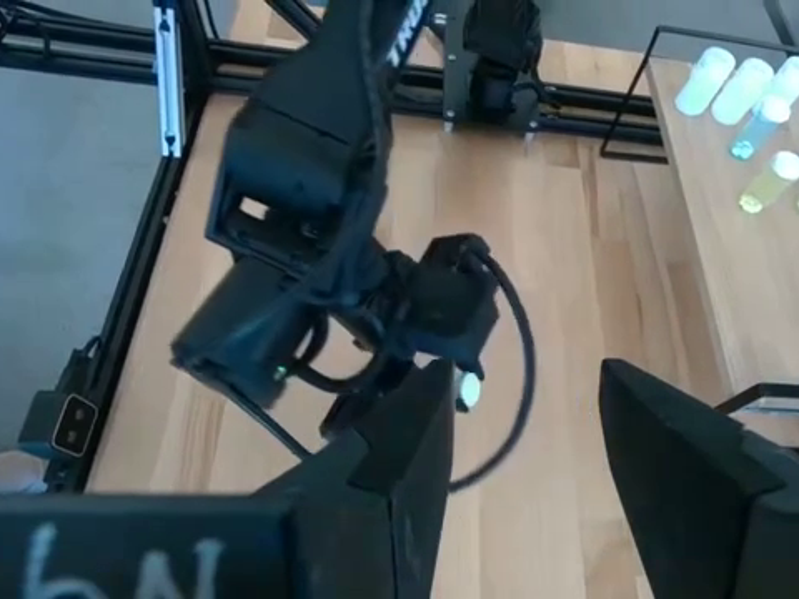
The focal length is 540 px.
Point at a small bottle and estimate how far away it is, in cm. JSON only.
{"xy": [786, 168], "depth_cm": 45.8}
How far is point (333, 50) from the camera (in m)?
0.260
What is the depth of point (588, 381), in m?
0.559
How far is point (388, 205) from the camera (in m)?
0.625
